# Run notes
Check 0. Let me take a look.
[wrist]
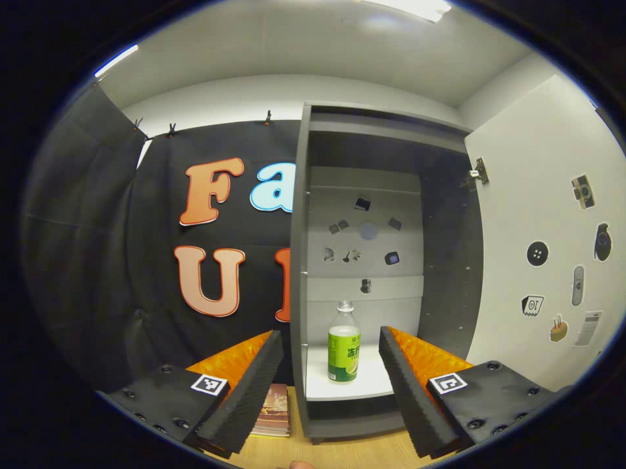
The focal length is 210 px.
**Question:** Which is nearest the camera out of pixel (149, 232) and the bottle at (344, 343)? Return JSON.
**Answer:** {"estimate": "bottle at (344, 343)"}

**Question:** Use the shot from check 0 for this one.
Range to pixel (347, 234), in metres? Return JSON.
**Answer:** {"estimate_m": 0.589}

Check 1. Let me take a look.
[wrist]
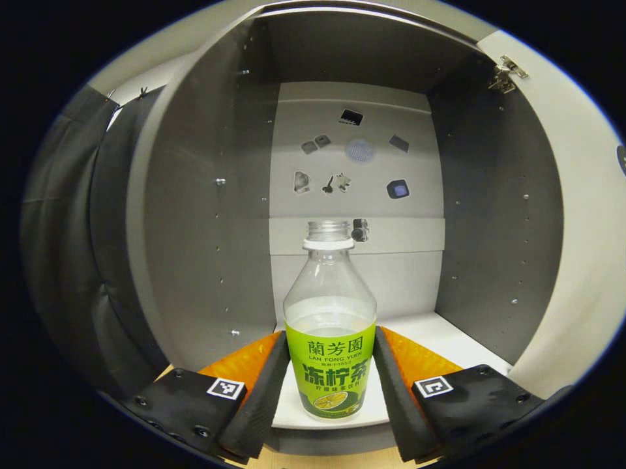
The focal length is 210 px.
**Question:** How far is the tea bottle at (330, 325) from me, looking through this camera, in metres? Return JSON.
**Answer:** {"estimate_m": 0.104}

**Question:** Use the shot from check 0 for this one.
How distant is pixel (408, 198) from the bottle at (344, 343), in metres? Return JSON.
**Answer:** {"estimate_m": 0.520}

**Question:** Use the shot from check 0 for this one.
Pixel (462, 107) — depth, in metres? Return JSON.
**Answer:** {"estimate_m": 1.250}

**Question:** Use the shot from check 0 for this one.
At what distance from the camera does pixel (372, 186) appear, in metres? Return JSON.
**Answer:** {"estimate_m": 0.614}

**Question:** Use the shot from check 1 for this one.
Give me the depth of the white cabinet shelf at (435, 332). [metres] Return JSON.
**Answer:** {"estimate_m": 0.294}

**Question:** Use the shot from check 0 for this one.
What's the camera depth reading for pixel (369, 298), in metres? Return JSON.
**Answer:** {"estimate_m": 0.547}

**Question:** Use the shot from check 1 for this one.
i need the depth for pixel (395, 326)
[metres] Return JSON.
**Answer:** {"estimate_m": 0.343}

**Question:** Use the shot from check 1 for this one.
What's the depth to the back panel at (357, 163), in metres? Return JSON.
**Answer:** {"estimate_m": 0.373}

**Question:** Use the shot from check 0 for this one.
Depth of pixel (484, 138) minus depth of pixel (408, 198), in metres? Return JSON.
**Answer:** {"estimate_m": -0.336}

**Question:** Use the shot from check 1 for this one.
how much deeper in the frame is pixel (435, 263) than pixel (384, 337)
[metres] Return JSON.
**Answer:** {"estimate_m": 0.250}

